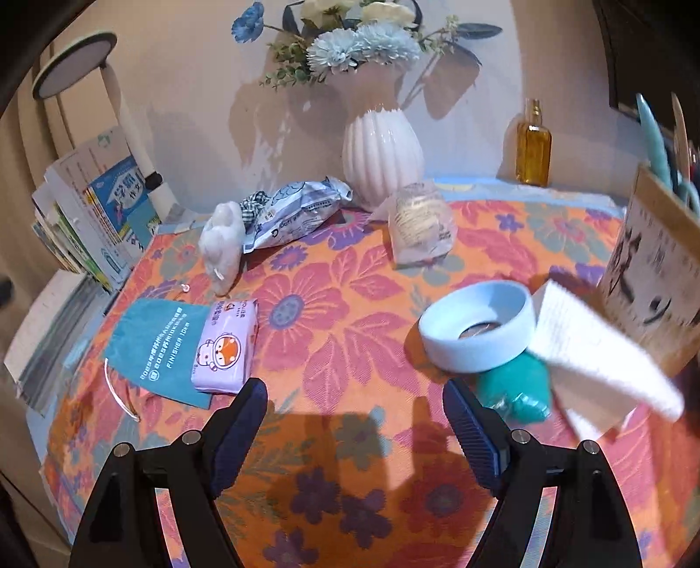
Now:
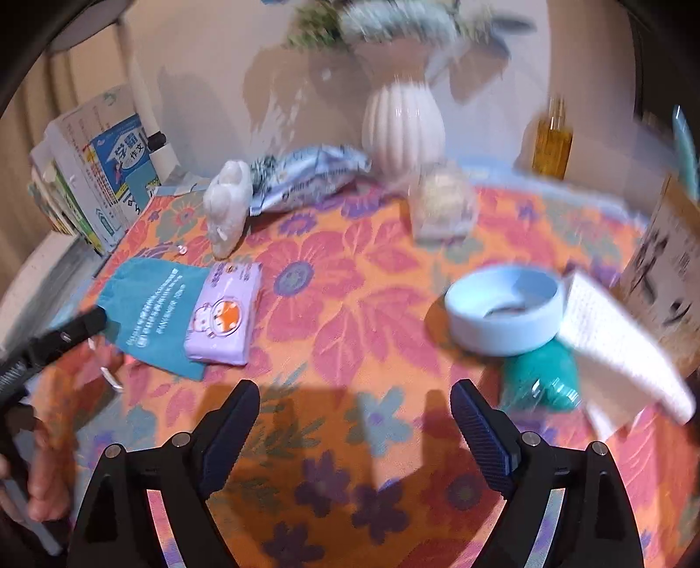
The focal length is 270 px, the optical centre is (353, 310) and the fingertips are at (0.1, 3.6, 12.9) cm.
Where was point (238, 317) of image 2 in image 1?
[237, 351]
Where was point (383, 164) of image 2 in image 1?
[365, 191]
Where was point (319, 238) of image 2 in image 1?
[308, 270]
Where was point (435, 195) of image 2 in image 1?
[412, 219]
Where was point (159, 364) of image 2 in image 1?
[170, 395]
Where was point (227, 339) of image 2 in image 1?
[228, 371]
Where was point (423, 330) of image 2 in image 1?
[403, 352]
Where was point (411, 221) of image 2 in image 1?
[392, 246]
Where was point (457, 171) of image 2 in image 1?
[433, 192]
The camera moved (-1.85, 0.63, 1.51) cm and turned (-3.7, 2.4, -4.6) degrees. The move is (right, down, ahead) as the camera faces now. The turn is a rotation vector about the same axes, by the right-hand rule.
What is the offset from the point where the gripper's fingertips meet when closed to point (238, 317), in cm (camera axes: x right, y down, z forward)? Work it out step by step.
Same point in image 1: (237, 351)
Lens distortion: too large to triangulate
Depth by eye ≈ 15.5 cm
Right of the camera ≈ -7.0 cm
Down from the camera ≈ 0.4 cm
From the fingertips = (right, down, depth) - fingertips = (-7.0, 0.4, 15.5) - (0.1, 3.6, 12.9) = (-7.1, -3.2, 2.6) cm
If I closed now, would that point be between the fingertips? no
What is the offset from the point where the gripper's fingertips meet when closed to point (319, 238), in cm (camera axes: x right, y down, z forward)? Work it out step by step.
Same point in image 1: (308, 270)
Lens distortion: small
Corrected for the turn = (308, 270) rotated by (3.7, -2.4, 4.6) degrees = (300, 248)
Parallax in x = 300 - 319 = -19 px
Pixels from centre = 300 - 353 = -53 px
Depth = (focal length · move right - pixels from centre · move ahead) / parallax = (270 · (-1.85) - (-53) · 1.51) / (-19) = (-499.5 - (-80.03)) / (-19) = -419.47 / (-19) = 22.1 cm
Right of the camera ≈ -2.9 cm
Down from the camera ≈ -6.1 cm
From the fingertips = (right, down, depth) - fingertips = (-2.9, -6.1, 22.1) - (0.1, 3.6, 12.9) = (-3.0, -9.7, 9.2) cm
If I closed now, would that point be between the fingertips? no
